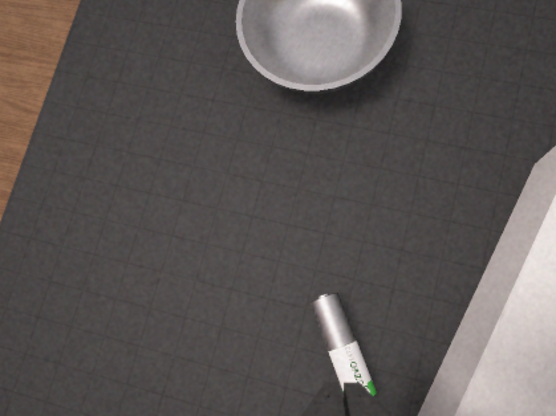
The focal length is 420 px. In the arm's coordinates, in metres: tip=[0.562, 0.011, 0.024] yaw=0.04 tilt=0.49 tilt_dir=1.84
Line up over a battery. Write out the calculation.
Battery: pixel (341, 342)
Going straight down, the gripper lands at: (347, 375)
Offset right in the picture ≈ -0.002 m
Offset up in the picture ≈ 0.014 m
Picture right, in the arm's axes = (cos(yaw), sin(yaw)) = (cos(0.04), sin(0.04)) = (0.999, 0.040)
Picture up, in the arm's axes = (-sin(yaw), cos(yaw)) = (-0.040, 0.999)
Move = offset right * picture right + offset up * picture up = -0.002 * (0.999, 0.040) + 0.014 * (-0.040, 0.999) = (-0.003, 0.014) m
Goal = tip + move = (0.562, 0.011) + (-0.003, 0.014) = (0.559, 0.025) m
Length of the move = sqrt((-0.003)^2 + 0.014^2) = 0.014 m
Already lined up (within 0.02 m)? 0.014 < 0.02, so yes
